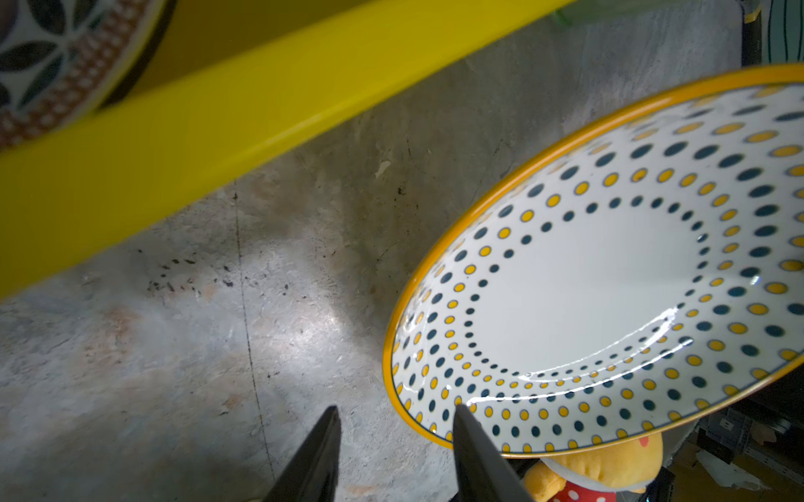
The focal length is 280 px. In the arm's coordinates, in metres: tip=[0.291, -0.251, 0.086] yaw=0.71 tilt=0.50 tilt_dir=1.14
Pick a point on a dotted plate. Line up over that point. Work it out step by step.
Dotted plate: at (607, 306)
Going straight down, the gripper lands at: (331, 318)
Offset right in the image ≈ 0.138 m
Offset up in the image ≈ 0.008 m
Image right, in the arm's axes = (cos(yaw), sin(yaw)) = (cos(0.71), sin(0.71)) = (0.758, 0.652)
Image up, in the arm's axes = (-sin(yaw), cos(yaw)) = (-0.652, 0.758)
Move = offset right · image right + offset up · image up = 0.138 · (0.758, 0.652) + 0.008 · (-0.652, 0.758) = (0.099, 0.096) m
Target = tip + move = (0.291, -0.251) + (0.099, 0.096) = (0.390, -0.155) m
Distance to move = √(0.099² + 0.096²) = 0.138 m
Lined up before the move (within 0.02 m)? 0.138 ≥ 0.02, so no
